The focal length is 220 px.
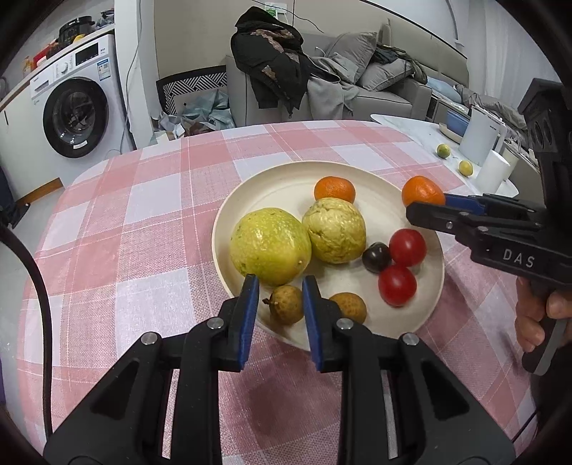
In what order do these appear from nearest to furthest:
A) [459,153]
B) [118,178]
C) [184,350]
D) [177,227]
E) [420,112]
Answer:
[184,350]
[177,227]
[118,178]
[459,153]
[420,112]

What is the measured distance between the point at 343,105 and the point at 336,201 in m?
1.10

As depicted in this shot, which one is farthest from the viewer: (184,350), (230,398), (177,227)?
(177,227)

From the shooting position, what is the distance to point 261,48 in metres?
0.71

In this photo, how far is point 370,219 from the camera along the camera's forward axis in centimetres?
20.9

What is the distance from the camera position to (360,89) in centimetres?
113.0

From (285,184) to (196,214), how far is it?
0.10 meters

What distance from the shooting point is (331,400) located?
102mm

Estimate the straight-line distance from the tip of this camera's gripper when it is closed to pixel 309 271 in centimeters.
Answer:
4.3

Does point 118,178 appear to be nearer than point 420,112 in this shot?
Yes

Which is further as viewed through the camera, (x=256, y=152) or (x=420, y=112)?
(x=420, y=112)

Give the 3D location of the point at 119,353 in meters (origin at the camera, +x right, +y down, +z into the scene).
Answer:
(-0.117, 0.095, 0.107)

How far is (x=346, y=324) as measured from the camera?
77mm

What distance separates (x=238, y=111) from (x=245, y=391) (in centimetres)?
128.1

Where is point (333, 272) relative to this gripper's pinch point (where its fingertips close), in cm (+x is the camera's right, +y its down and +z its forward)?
(4.3, 0.3, 3.6)

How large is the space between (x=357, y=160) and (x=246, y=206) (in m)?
0.19

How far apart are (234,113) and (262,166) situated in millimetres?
1215

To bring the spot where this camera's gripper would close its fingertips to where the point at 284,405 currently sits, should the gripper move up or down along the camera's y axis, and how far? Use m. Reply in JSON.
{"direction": "down", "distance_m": 0.076}

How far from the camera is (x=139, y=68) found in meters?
0.72

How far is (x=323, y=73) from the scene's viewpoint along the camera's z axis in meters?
0.95

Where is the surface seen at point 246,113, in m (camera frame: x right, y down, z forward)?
(-0.154, -0.516, 0.933)

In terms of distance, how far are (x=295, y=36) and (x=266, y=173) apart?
1.12m

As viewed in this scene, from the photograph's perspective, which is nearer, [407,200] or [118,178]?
[407,200]

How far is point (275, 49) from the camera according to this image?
0.72 meters

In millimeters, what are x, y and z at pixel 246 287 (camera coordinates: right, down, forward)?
(-16, 32, 105)

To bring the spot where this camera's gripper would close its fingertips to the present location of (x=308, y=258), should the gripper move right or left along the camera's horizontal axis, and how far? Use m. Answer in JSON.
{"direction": "right", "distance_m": 0.019}

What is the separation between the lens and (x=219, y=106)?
1421 millimetres
